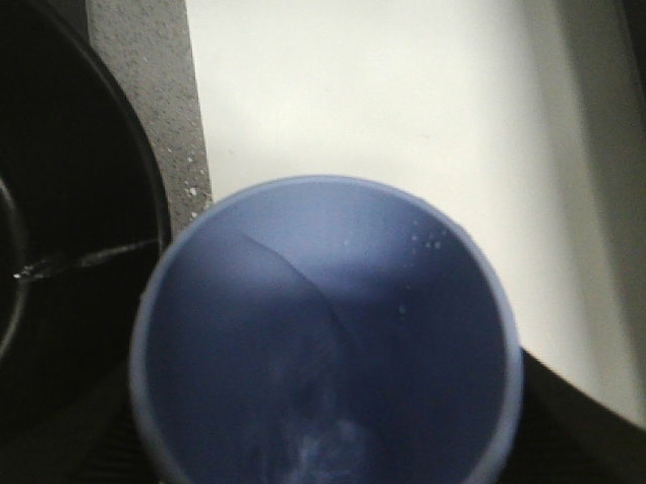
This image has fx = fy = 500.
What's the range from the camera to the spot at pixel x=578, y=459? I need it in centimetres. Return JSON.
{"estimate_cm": 7}
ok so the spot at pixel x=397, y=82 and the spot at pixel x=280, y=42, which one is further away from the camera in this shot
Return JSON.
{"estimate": "spot at pixel x=280, y=42"}
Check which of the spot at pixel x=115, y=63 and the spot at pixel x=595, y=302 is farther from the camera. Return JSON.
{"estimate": "spot at pixel x=115, y=63"}
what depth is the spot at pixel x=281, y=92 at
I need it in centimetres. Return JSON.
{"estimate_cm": 37}
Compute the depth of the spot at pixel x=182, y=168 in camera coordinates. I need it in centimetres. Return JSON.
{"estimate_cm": 39}
